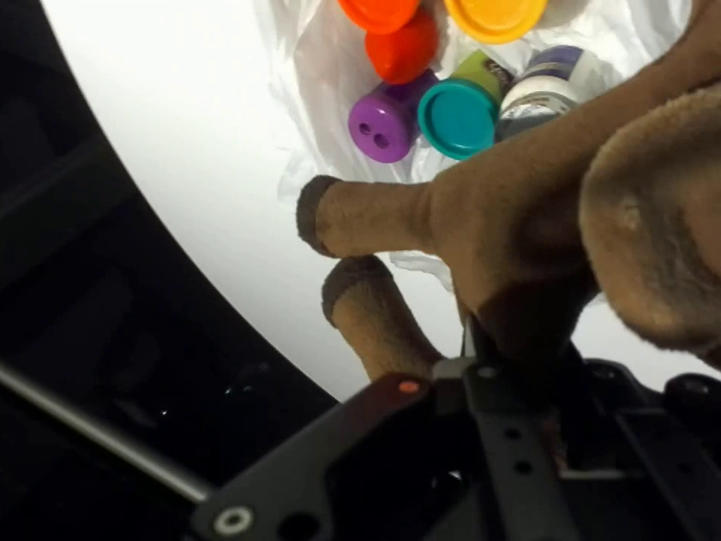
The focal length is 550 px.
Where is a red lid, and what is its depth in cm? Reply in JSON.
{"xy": [399, 51], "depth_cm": 32.6}
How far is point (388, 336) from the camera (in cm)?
17.0
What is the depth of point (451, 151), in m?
0.34
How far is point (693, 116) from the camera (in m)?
0.10
